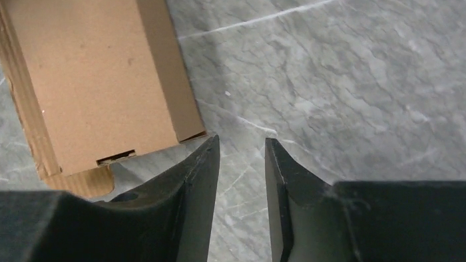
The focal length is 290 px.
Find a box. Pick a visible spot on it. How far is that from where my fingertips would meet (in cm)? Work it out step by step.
Where the fingertips would meet: at (242, 144), depth ~ 14.9 cm
Box: at (74, 6), depth ~ 18.1 cm
Forward = object depth - fingertip depth = 18.1 - 14.9 = 3.2 cm
Right of the fingertips ~ -10.7 cm
Down from the fingertips ~ -8.3 cm
Straight-line distance = sqrt(forward**2 + right**2 + down**2) = sqrt(3.2**2 + (-10.7)**2 + (-8.3)**2) = 13.9 cm
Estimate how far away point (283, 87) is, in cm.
21.3
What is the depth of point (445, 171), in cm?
19.8
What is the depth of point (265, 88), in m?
0.215
